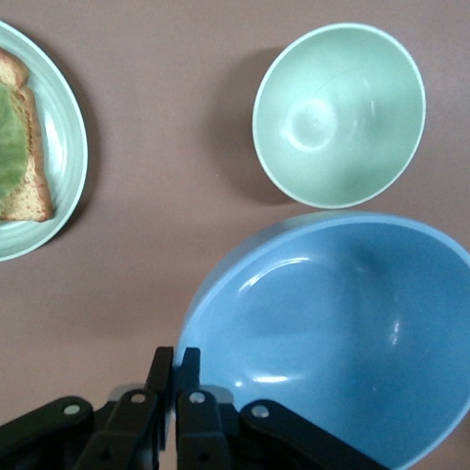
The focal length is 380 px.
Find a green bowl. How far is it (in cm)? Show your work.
Location: (340, 105)
Endpoints: (253, 116), (424, 116)
Size in pixels = 424 − 253 = 171 px
True size ≈ 13.5 cm
Depth = focal length × true size / size in pixels = 380 × 13.5 / 171 = 30.0 cm
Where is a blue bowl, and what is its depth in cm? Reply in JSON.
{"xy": [352, 318], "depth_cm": 19.7}
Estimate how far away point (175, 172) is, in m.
0.345
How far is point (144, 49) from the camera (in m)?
0.315
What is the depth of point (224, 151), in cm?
34.3
